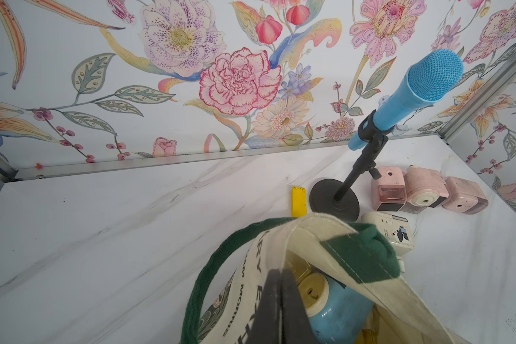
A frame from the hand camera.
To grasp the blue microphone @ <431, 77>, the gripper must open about 0.041 metres.
